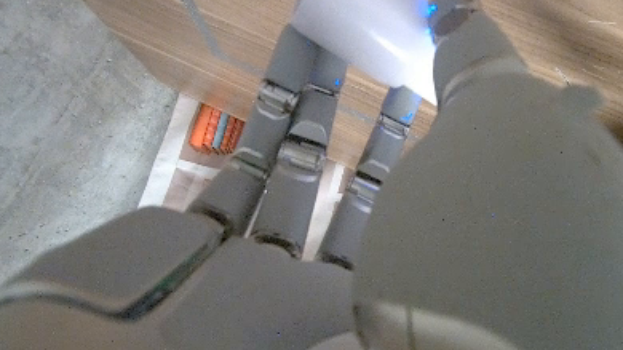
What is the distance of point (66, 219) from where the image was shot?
2.274ft

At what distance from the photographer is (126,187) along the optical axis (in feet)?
2.643

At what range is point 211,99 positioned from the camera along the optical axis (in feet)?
2.329

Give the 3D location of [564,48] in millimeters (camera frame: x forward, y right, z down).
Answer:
(216, 169, -78)

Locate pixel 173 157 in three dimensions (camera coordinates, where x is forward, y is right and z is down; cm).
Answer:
(77.8, -27.5, -3.2)

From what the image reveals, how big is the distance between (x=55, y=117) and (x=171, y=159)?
20.9 centimetres

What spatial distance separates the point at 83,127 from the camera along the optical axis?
0.656m

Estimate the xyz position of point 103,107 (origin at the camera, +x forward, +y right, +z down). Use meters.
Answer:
(0.677, -0.352, -0.106)

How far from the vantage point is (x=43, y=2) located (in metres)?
0.526

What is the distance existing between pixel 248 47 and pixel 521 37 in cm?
30.9

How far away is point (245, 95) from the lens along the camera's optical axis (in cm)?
59.9

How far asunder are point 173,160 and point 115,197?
132 millimetres

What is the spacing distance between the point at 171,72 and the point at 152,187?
22.2 cm

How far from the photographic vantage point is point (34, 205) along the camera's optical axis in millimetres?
626

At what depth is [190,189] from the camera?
2.514 feet

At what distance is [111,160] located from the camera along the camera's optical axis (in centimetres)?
73.8

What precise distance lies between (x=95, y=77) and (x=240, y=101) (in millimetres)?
228
